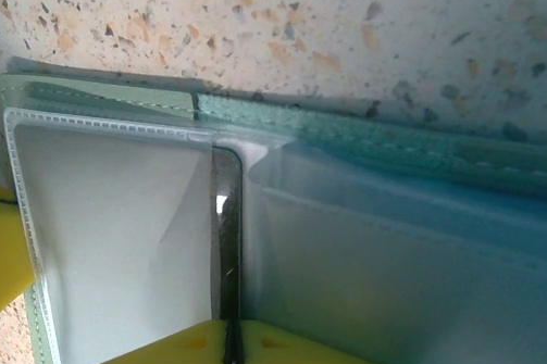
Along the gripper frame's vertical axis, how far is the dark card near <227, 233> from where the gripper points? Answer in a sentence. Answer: In the wrist camera image, the vertical offset of the dark card near <227, 233> from the gripper's pointing line is 1.1 inches up.
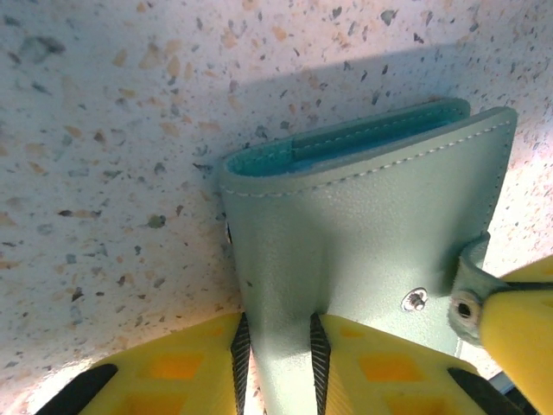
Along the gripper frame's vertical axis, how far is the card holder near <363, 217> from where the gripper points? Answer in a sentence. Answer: In the wrist camera image, the vertical offset of the card holder near <363, 217> from the gripper's pointing line is 1.4 inches up.
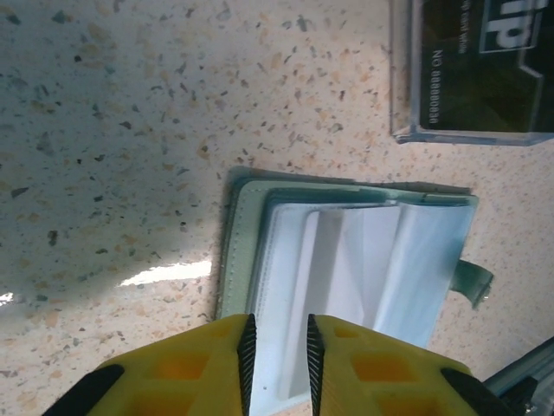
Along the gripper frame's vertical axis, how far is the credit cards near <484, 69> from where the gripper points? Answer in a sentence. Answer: In the wrist camera image, the vertical offset of the credit cards near <484, 69> from the gripper's pointing line is 2.5 inches up.
